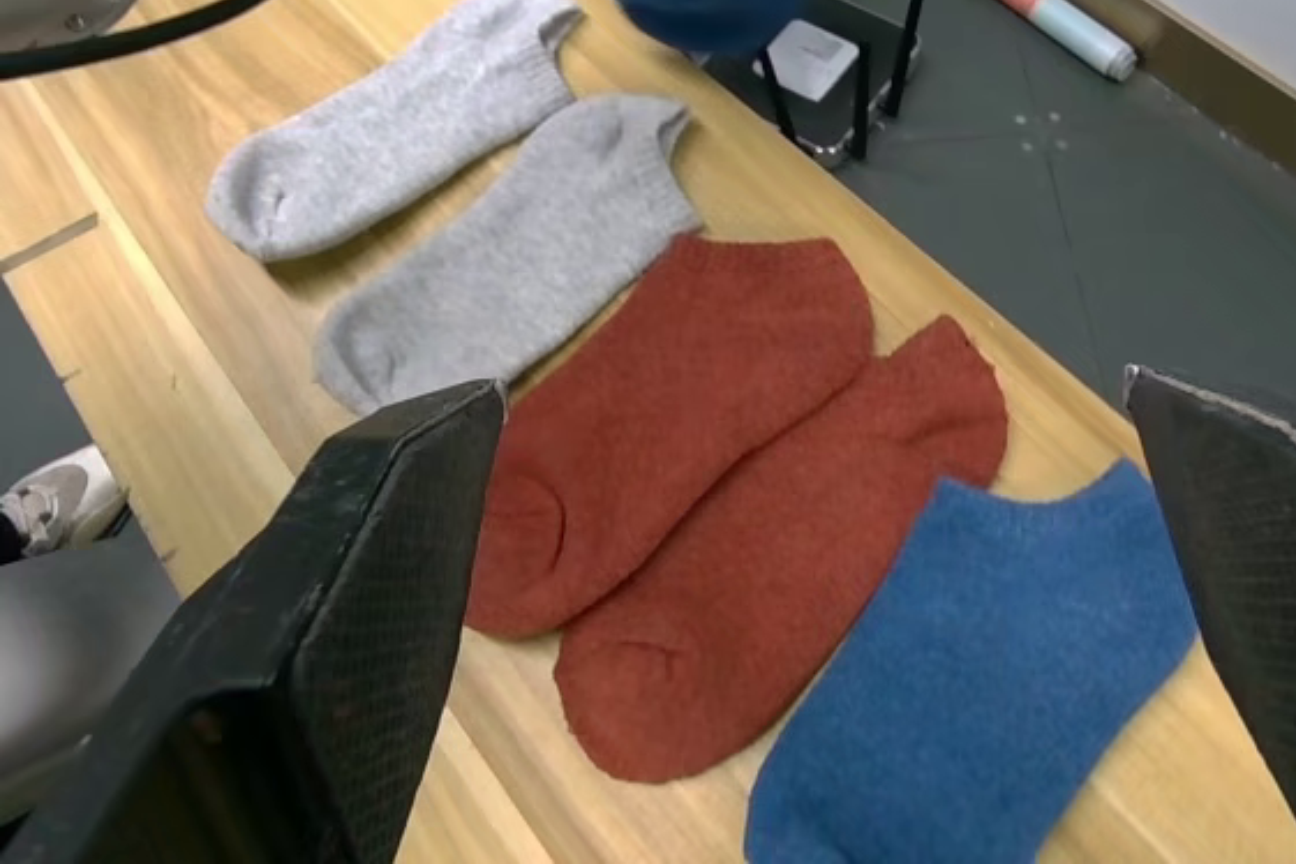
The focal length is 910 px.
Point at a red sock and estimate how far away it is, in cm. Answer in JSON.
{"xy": [735, 338], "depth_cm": 34.2}
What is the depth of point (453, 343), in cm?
35.3
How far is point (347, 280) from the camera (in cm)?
37.8
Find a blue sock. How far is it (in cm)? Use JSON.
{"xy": [1019, 631], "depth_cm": 29.0}
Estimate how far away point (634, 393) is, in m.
0.337
